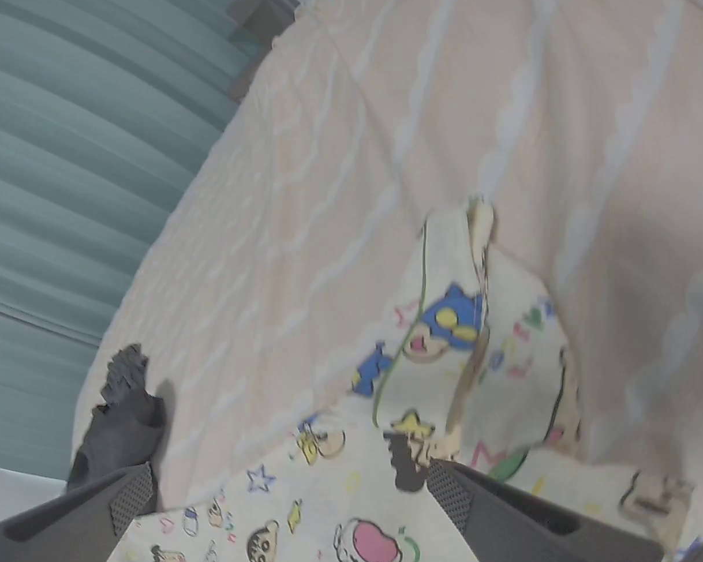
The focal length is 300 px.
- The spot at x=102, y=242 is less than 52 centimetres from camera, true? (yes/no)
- no
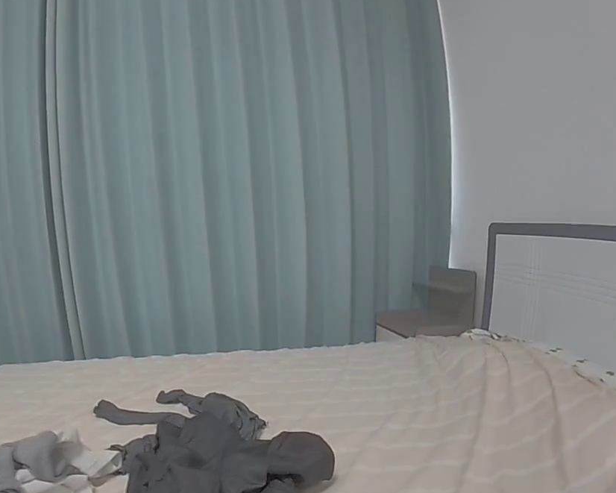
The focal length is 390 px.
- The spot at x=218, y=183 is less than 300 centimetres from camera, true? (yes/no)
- yes
